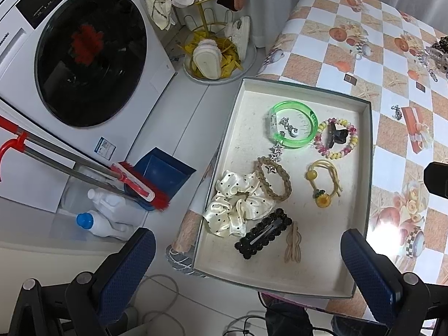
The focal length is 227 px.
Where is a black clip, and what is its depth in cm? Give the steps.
Location: (264, 234)
Endpoints: (240, 253), (286, 213)
Apparent size = √((286 - 240)² + (253 - 213)²) = 61 px
Actual size ≈ 8.2 cm
Depth = focal length × actual size / apparent size = 227 × 8.2 / 61 = 30.5 cm
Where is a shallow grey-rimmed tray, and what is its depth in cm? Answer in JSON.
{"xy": [319, 263], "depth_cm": 27.9}
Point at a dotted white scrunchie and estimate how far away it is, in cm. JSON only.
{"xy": [231, 205], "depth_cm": 29.0}
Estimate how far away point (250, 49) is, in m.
1.085
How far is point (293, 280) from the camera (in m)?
0.275
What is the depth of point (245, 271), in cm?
28.2
